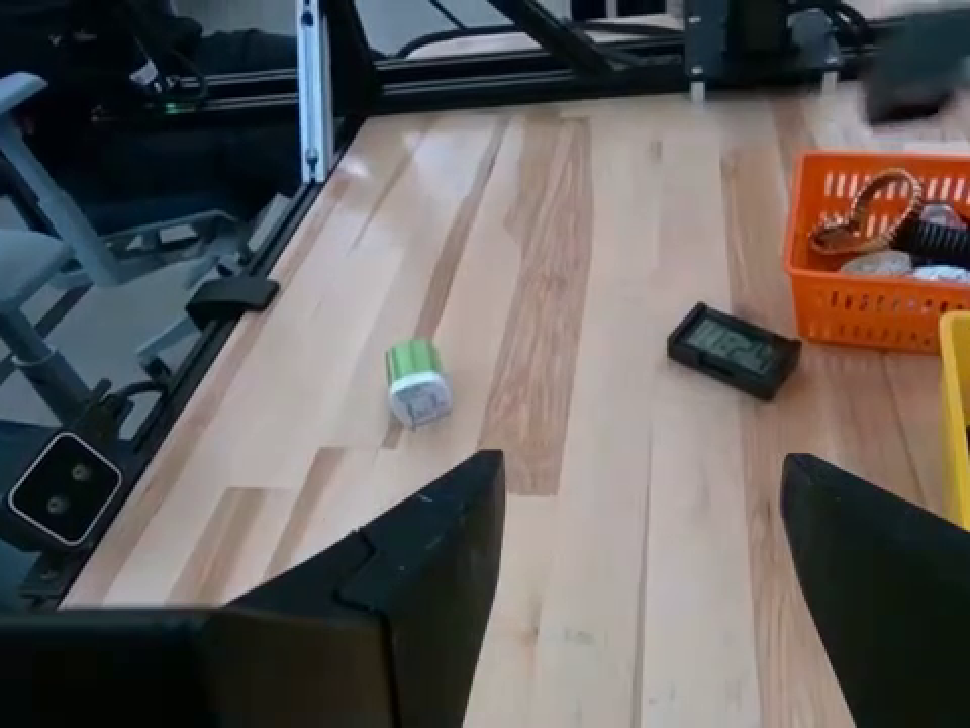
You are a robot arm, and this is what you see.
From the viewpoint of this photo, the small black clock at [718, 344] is 14 in away.
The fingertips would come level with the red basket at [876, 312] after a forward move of 8 in.
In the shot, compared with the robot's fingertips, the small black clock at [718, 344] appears higher.
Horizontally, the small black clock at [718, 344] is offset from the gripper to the right.
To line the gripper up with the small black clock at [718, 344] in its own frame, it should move 2 in right and 2 in down.
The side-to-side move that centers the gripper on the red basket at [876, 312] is 5 in right.
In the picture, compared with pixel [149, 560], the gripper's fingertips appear higher.
